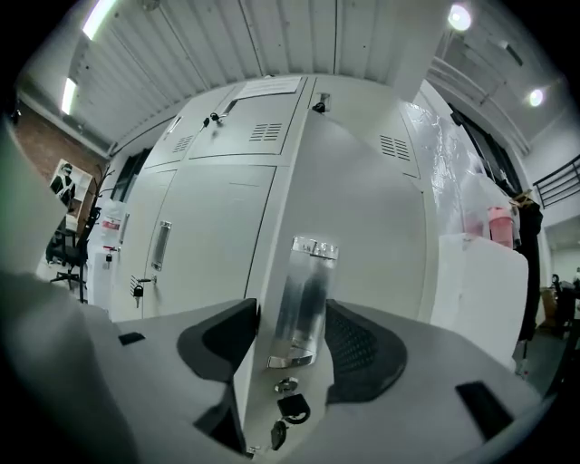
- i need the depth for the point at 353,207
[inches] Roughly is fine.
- 6 in.
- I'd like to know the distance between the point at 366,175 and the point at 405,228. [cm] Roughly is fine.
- 11 cm.
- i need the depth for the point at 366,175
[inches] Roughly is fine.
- 8 in.
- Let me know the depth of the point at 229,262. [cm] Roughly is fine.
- 21 cm.
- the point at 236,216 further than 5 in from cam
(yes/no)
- Yes.
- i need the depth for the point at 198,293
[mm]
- 206 mm.
